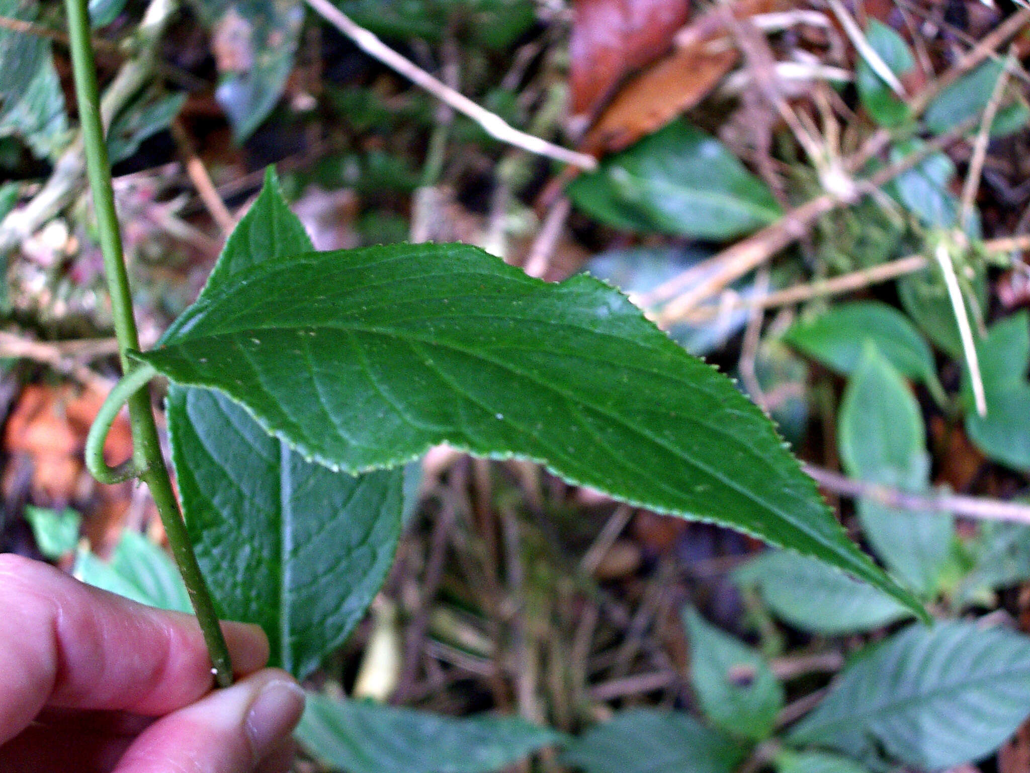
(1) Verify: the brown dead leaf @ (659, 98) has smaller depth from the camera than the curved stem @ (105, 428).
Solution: no
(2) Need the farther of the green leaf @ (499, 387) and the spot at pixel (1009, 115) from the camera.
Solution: the spot at pixel (1009, 115)
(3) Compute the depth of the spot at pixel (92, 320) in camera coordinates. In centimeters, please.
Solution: about 29.8 centimeters
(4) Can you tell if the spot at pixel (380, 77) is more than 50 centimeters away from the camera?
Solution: no
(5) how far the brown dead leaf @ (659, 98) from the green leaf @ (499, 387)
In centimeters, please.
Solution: about 19.9 centimeters
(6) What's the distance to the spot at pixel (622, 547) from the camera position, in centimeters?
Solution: about 36.3 centimeters
